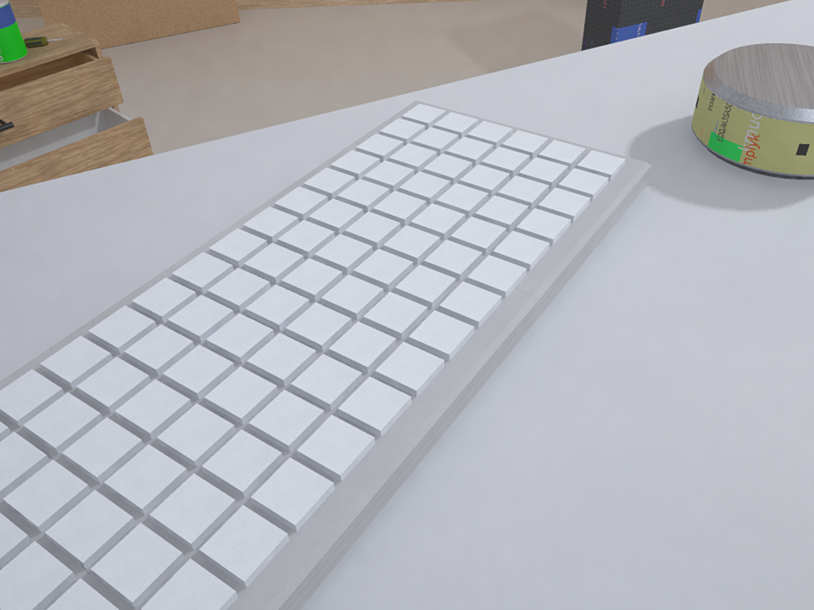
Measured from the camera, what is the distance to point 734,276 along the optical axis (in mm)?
294

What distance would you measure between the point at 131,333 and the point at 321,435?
3.29 inches

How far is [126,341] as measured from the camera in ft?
0.824

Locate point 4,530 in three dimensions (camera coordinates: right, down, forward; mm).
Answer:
(-106, 60, 196)

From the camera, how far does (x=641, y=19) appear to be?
1963 millimetres

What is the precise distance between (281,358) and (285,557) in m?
0.071

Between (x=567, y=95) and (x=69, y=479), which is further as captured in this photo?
(x=567, y=95)

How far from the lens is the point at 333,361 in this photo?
0.241m

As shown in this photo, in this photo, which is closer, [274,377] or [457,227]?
[274,377]

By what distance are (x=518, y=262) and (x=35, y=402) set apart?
17.1cm

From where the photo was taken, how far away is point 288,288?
274mm

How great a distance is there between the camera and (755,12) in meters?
0.514

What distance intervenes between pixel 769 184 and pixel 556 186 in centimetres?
10.6

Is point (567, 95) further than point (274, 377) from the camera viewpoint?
Yes

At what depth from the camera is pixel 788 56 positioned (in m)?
0.369

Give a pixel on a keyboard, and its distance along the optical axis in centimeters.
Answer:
(290, 369), 23.8 centimeters

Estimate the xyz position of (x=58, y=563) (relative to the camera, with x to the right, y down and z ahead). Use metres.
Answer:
(-0.088, 0.066, 0.188)

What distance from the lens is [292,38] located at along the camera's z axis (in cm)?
306.2
